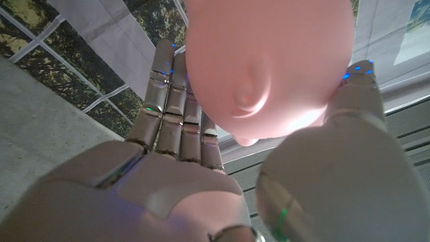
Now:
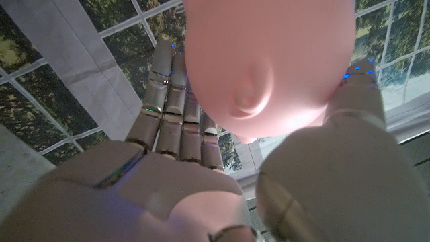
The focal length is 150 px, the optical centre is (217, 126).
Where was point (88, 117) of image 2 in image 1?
[114, 75]
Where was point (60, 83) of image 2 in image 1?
[82, 40]
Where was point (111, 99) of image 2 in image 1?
[130, 53]
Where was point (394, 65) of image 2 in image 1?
out of view
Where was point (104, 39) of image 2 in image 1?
out of view
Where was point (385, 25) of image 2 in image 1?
out of view
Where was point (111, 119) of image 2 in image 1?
[134, 74]
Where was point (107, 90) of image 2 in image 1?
[123, 43]
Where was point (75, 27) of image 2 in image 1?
out of view
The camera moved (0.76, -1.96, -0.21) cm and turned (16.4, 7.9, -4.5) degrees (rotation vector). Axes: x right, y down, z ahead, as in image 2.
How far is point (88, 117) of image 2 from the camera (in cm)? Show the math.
Same point in image 1: (114, 75)
Lens distortion: small
Without the rotation = (114, 75) rotated by (-16.4, -7.9, 4.5) degrees = (91, 108)
Disparity in y = 108 - 117 = -9 px, too small to triangulate
Estimated depth ≈ 45.2 cm
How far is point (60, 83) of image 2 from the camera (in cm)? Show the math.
Same point in image 1: (82, 40)
Lens distortion: small, but non-square pixels can throw off triangulation
Estimated depth ≈ 40.9 cm
